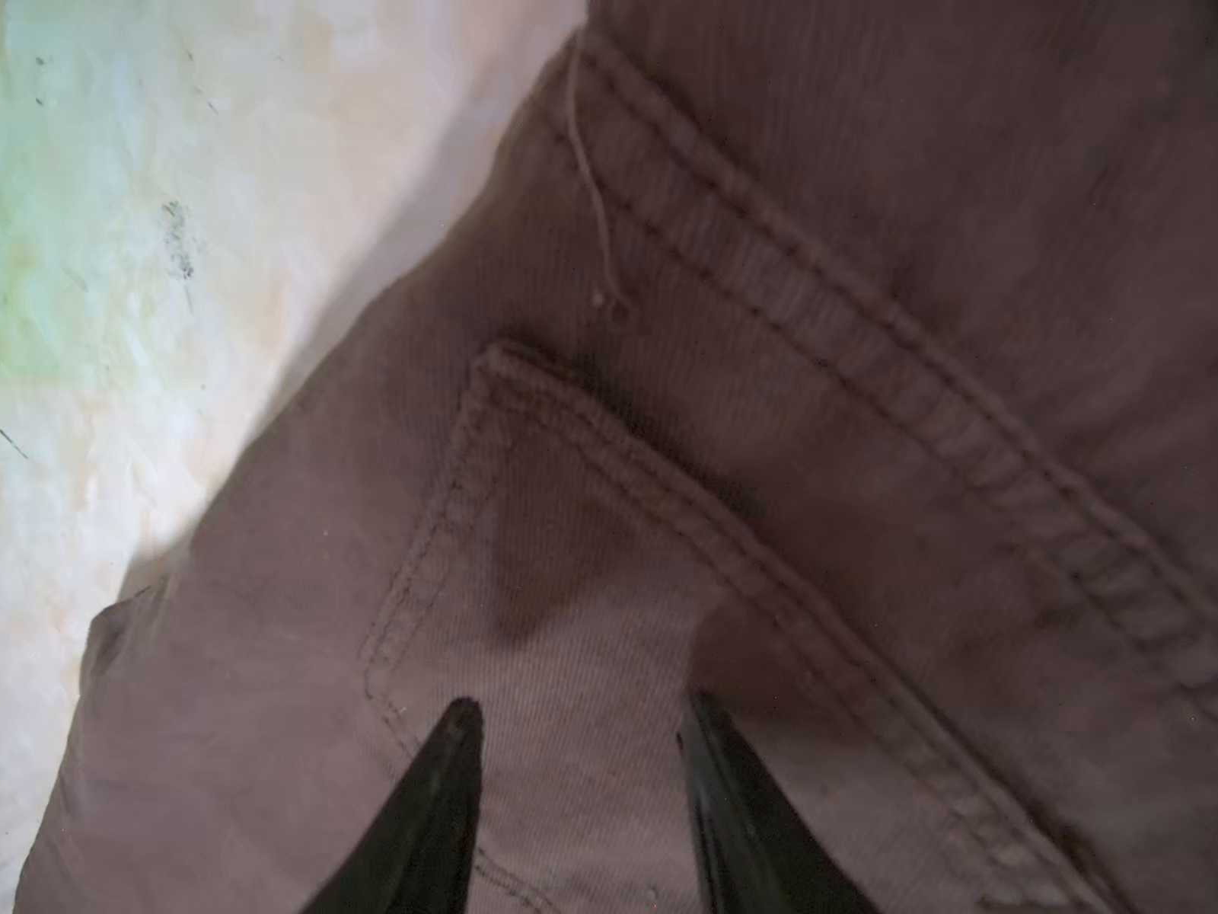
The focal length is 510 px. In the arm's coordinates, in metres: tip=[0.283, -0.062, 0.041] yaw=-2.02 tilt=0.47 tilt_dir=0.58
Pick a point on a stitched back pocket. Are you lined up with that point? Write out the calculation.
Stitched back pocket: at (584, 595)
Where the gripper would land: (619, 668)
Offset right in the image ≈ -0.008 m
Offset up in the image ≈ 0.016 m
Image right, in the arm's axes = (cos(yaw), sin(yaw)) = (cos(-2.02), sin(-2.02)) = (-0.434, -0.901)
Image up, in the arm's axes = (-sin(yaw), cos(yaw)) = (0.901, -0.434)
Move = offset right × image right + offset up × image up = -0.008 × (-0.434, -0.901) + 0.016 × (0.901, -0.434) = (0.018, 0.000) m
Target = tip + move = (0.283, -0.062) + (0.018, 0.000) = (0.301, -0.062) m
Length of the move = √(0.018² + 0.000²) = 0.018 m
Lined up (within 0.02 m)? 0.018 < 0.02, so yes
